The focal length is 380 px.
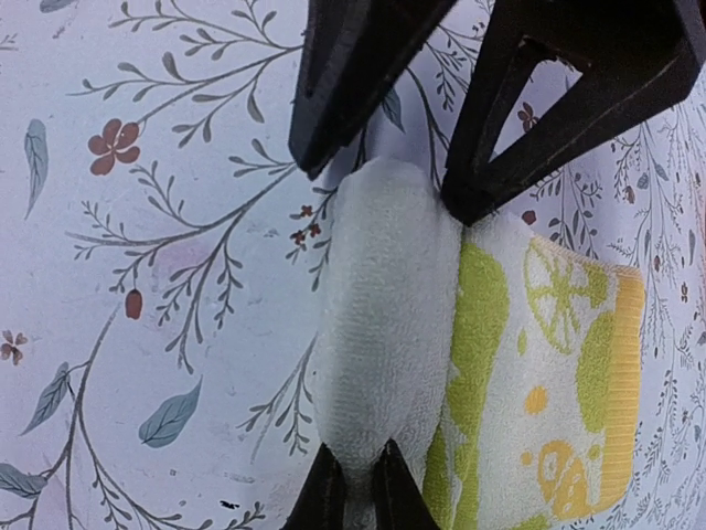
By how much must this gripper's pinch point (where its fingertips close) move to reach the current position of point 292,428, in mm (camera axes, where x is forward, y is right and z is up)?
(14, -20, 1)

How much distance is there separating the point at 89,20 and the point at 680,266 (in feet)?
1.207

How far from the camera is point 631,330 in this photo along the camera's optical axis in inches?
5.46

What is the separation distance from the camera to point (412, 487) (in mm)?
67

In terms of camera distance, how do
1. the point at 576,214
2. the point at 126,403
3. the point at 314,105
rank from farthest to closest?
the point at 576,214 → the point at 126,403 → the point at 314,105

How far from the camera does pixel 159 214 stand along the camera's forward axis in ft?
0.324

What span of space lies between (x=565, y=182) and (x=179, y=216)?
16.5 centimetres

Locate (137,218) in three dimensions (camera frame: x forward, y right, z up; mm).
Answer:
(96, -63, 13)

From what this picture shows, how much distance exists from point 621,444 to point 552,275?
0.094 metres

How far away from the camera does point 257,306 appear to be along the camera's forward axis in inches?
4.22

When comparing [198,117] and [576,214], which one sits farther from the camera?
[576,214]

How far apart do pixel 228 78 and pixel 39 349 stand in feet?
0.340

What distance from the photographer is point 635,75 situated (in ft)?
0.207

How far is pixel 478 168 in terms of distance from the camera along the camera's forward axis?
0.101 m

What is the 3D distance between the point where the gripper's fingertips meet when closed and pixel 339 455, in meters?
0.018

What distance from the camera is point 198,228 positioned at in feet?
0.337

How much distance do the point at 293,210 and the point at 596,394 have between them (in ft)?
0.474

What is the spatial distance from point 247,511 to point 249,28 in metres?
0.163

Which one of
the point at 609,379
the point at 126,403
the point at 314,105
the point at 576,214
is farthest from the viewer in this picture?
the point at 576,214

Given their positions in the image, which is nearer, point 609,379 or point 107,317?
point 107,317

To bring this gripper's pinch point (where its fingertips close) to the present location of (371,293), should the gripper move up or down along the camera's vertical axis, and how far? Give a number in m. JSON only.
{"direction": "up", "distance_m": 0.045}

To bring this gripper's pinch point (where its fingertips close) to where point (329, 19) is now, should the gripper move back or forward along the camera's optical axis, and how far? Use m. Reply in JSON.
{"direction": "back", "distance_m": 0.024}

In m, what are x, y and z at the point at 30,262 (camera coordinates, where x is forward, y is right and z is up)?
(0.083, -0.097, 0.000)

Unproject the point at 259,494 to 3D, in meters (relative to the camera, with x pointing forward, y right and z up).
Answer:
(0.102, -0.030, -0.074)

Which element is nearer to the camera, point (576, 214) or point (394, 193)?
point (394, 193)

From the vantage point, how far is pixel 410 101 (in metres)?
0.131

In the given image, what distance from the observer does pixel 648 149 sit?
201 millimetres
